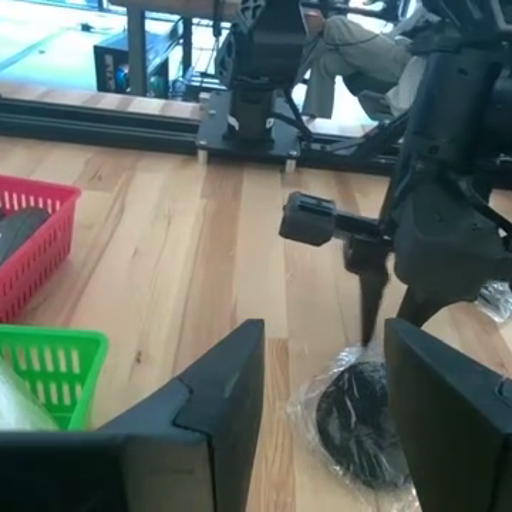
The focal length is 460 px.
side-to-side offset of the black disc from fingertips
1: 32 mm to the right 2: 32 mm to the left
1

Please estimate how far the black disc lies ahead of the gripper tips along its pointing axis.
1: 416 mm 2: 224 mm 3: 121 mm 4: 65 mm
3

